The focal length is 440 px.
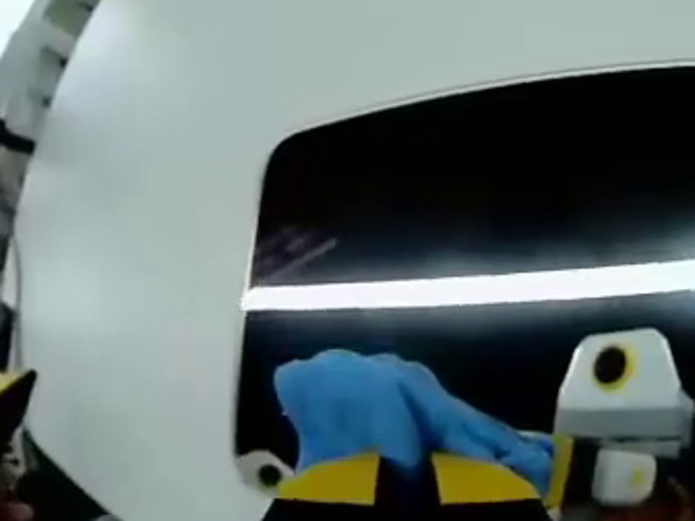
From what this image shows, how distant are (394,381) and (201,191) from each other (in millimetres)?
174

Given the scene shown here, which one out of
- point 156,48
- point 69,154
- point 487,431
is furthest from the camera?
point 69,154

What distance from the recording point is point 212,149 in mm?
245

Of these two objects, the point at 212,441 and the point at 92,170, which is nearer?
the point at 212,441

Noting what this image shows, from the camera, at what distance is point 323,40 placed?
0.706ft

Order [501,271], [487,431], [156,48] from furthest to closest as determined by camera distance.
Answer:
[156,48] → [501,271] → [487,431]

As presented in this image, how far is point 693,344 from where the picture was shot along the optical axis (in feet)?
0.304

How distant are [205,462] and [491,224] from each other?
17.2 cm

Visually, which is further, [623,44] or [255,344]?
[255,344]

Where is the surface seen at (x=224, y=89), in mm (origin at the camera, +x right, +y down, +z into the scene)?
(-80, -108, 256)

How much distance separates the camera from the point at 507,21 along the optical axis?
0.155 meters

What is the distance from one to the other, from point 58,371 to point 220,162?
259mm

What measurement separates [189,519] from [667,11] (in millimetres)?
326

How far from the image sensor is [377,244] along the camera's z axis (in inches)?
6.27

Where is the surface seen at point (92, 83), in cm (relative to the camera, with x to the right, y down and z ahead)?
(-34.1, -23.0, 46.9)

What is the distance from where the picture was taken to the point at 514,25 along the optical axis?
0.153m

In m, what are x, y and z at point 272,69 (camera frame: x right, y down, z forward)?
(-0.045, -0.110, 0.233)

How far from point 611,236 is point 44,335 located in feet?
1.539

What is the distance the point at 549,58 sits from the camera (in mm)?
142

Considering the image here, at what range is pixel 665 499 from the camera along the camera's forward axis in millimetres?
85

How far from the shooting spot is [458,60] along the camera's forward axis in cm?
16.4

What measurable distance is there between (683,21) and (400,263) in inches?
5.91

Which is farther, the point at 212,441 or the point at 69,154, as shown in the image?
the point at 69,154
